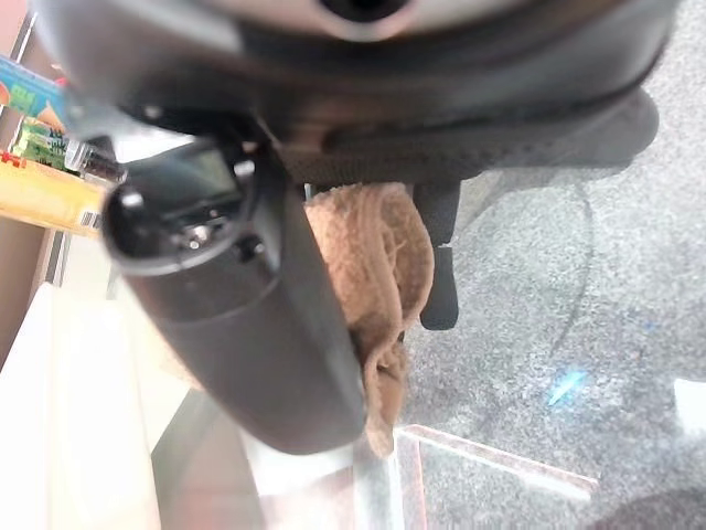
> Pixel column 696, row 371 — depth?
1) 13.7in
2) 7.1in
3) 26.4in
1
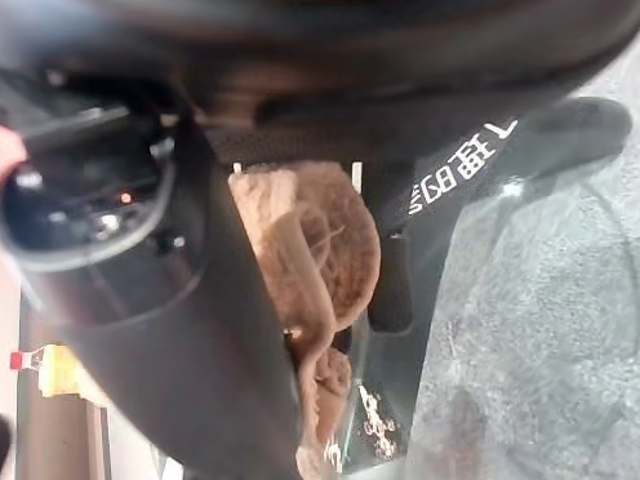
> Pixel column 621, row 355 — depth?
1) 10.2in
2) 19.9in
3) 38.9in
2
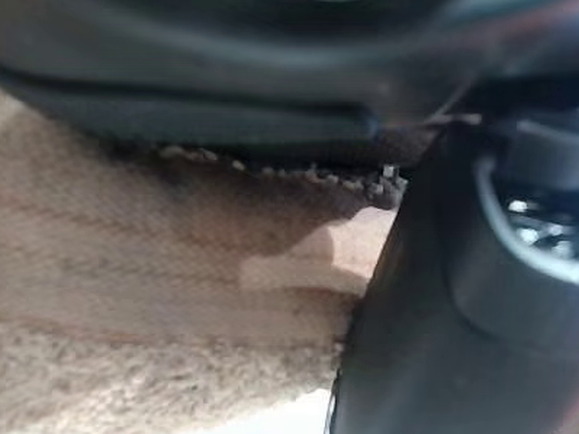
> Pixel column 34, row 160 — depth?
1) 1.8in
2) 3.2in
2
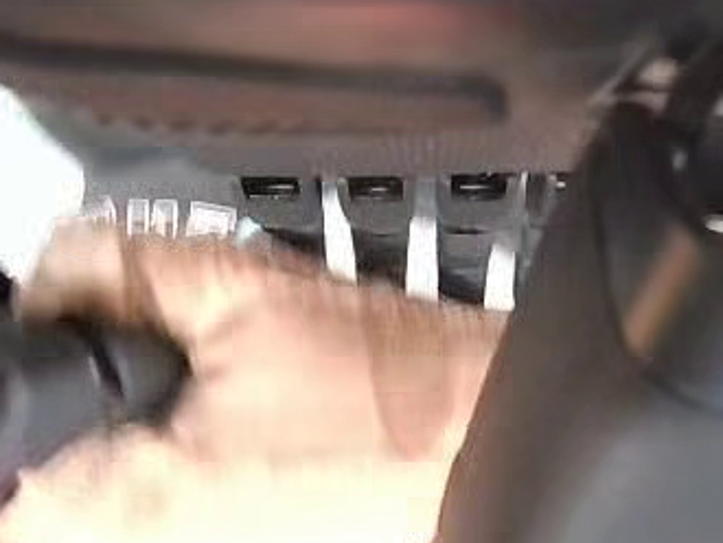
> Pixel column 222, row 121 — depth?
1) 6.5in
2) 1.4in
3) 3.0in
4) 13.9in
3
